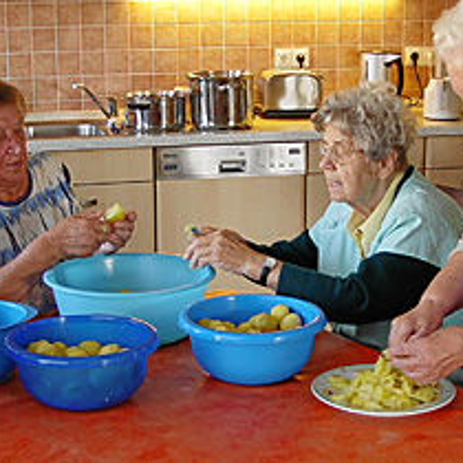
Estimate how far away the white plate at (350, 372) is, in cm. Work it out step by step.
Edges: (314, 378), (448, 405)
Physical size ≈ 23.1 cm
Apparent size = sqrt((448 - 314)^2 + (405 - 378)^2) = 137 px
Focal length ≈ 990 px
Distance from the camera = focal length * physical size / apparent size = 990 * 23.1 / 137 = 166.9 cm
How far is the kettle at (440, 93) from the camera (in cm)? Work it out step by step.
Edges: (437, 58), (437, 121)
Physical size ≈ 26.5 cm
Apparent size = 121 - 58 = 63 px
Distance from the camera = focal length * physical size / apparent size = 990 * 26.5 / 63 = 416.4 cm
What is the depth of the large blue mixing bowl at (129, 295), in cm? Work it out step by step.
Edges: (50, 268), (186, 308)
Physical size ≈ 30.5 cm
Apparent size = sqrt((186 - 50)^2 + (308 - 268)^2) = 142 px
Distance from the camera = focal length * physical size / apparent size = 990 * 30.5 / 142 = 212.6 cm
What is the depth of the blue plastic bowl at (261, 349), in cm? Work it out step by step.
Edges: (179, 322), (326, 322)
Physical size ≈ 24.9 cm
Apparent size = 326 - 179 = 147 px
Distance from the camera = focal length * physical size / apparent size = 990 * 24.9 / 147 = 167.7 cm
